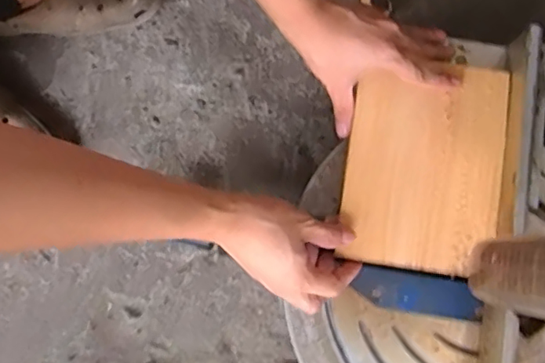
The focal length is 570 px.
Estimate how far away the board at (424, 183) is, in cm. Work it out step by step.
Opposite edges: (462, 69), (462, 276)
Real size ≈ 19.6 cm
Apparent size = 276 − 69 = 207 px
Depth = focal length × real size / apparent size = 570 × 19.6 / 207 = 54.0 cm
